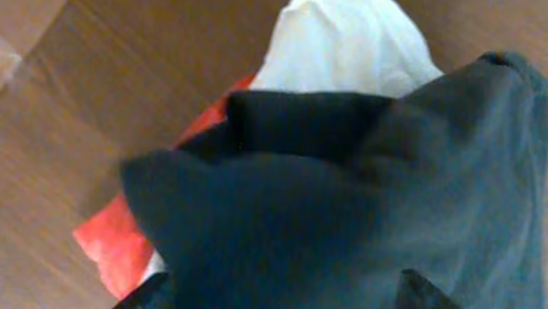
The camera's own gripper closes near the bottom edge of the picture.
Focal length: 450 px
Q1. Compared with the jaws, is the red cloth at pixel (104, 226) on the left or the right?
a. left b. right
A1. a. left

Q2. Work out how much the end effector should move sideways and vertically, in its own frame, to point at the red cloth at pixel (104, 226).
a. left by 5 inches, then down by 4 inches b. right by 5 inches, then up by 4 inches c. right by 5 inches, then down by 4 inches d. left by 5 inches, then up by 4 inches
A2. a. left by 5 inches, then down by 4 inches

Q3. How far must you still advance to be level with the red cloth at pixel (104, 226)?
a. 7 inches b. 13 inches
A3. a. 7 inches

